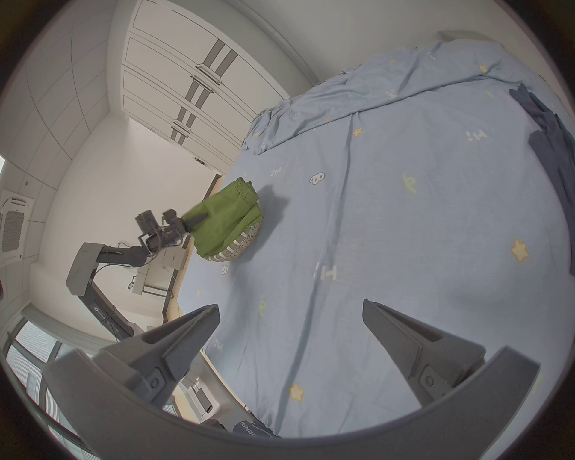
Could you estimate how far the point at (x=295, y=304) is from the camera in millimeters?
292 millimetres.
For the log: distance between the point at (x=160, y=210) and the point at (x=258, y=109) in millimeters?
2652 millimetres.
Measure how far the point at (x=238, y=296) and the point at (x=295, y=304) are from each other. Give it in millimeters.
202 millimetres.
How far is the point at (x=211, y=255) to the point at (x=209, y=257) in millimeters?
9 millimetres.
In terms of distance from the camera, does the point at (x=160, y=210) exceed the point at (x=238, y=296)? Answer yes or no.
Yes.
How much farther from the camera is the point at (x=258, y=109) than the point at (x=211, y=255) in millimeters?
612 millimetres.
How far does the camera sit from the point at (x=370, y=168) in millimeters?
306 millimetres.
